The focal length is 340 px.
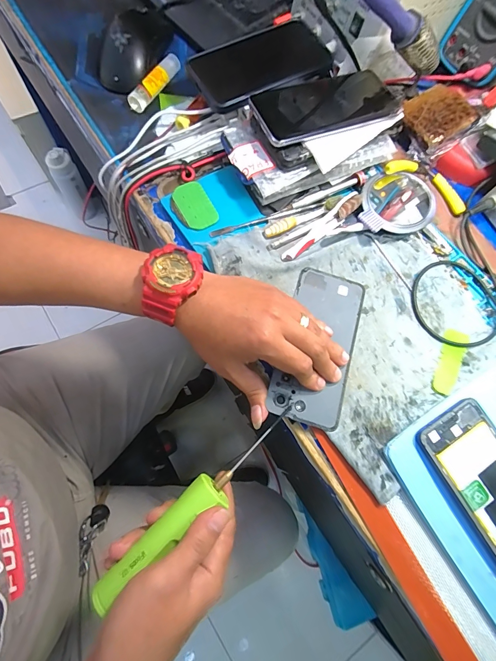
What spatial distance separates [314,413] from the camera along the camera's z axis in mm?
309

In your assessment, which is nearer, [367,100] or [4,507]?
[4,507]

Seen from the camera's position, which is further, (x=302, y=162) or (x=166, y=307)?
(x=302, y=162)

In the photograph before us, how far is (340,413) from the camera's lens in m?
0.312

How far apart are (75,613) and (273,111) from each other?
625 mm

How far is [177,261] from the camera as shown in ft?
0.949

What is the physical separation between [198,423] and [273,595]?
2.285ft

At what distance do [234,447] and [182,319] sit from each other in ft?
2.720

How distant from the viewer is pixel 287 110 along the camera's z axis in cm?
39.6

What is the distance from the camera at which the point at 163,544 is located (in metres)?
0.263

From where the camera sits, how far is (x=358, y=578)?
478mm

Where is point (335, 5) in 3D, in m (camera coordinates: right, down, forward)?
(0.102, -0.380, 0.393)

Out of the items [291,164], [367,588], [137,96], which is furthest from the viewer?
[367,588]

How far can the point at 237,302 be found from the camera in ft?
0.934

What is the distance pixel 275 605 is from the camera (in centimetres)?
116.1

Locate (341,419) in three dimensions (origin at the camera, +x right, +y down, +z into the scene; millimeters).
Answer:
(87, 82, 311)

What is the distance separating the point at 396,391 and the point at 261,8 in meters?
0.508

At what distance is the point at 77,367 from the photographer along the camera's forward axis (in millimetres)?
497

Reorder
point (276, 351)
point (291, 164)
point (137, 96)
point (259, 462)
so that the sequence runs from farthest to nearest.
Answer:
point (259, 462)
point (137, 96)
point (291, 164)
point (276, 351)

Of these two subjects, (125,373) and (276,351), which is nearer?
(276,351)

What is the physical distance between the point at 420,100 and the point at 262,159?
0.227 meters

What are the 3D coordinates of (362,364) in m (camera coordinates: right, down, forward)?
(0.113, 0.034, 0.330)

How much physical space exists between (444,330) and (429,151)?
21.8 cm
